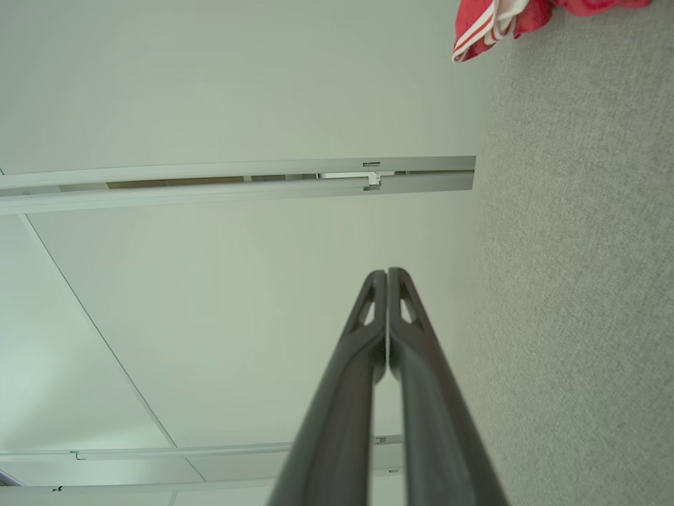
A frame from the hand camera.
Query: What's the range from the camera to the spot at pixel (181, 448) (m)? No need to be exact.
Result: 1.30 m
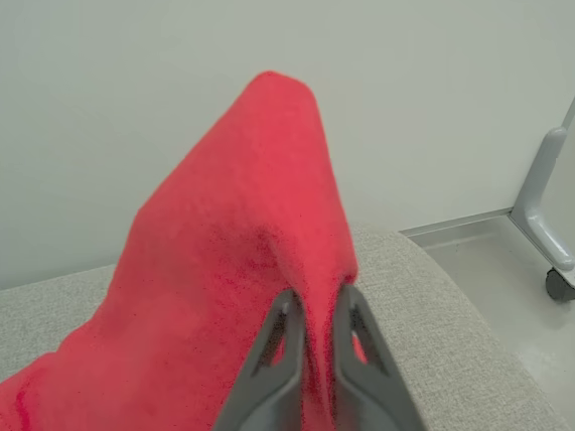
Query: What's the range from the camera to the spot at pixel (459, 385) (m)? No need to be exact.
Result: 0.29 m
